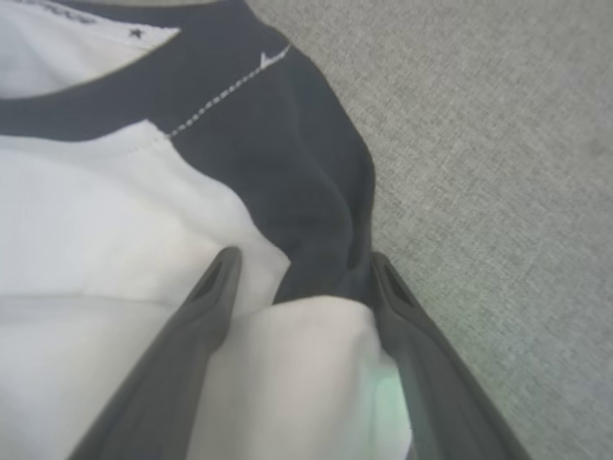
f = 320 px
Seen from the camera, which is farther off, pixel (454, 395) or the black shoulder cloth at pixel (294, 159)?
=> black shoulder cloth at pixel (294, 159)
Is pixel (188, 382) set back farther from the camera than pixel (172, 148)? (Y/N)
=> N.
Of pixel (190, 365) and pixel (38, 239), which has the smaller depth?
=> pixel (190, 365)
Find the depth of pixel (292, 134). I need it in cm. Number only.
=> 9.7
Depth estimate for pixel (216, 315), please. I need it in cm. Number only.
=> 8.2
